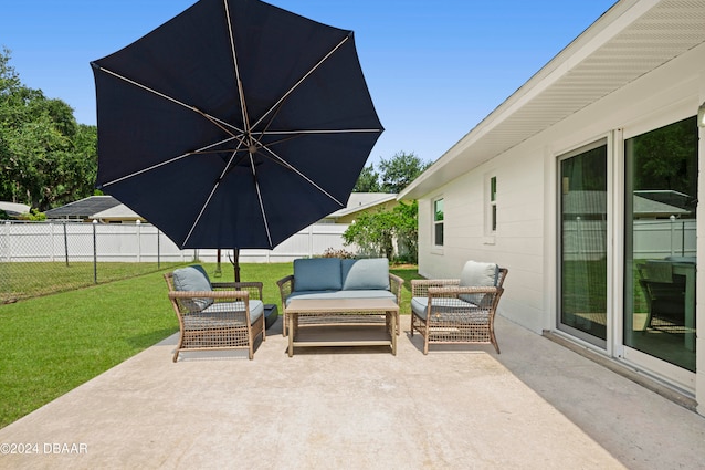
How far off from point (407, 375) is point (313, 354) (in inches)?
46.7

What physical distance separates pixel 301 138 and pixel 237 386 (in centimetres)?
264

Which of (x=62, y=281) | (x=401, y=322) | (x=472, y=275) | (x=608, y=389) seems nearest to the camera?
(x=608, y=389)

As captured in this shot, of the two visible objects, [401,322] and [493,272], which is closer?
[493,272]

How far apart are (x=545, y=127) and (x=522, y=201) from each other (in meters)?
1.24

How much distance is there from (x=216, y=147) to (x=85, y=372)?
8.64 ft

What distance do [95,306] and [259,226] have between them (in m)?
4.23

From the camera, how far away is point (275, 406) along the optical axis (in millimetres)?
3099

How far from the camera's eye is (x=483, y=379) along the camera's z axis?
3.65 metres

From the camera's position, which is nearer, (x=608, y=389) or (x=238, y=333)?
(x=608, y=389)

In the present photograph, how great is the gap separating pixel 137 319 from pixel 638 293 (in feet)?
21.8

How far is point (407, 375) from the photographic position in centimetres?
380

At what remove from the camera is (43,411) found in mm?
3027

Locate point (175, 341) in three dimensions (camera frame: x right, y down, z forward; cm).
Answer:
(-223, 133, 515)

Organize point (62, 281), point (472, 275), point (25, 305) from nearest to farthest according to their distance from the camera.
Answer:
1. point (472, 275)
2. point (25, 305)
3. point (62, 281)

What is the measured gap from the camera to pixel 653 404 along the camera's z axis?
305 cm

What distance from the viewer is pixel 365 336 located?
4.71 meters

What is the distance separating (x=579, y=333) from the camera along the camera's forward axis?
4717mm

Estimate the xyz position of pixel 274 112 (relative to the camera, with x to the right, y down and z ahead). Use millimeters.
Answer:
(-810, -1275, 4256)

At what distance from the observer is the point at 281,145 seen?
15.4ft

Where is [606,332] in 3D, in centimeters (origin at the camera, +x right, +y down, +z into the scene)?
(260, 100, 420)

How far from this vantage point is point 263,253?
17.3 meters
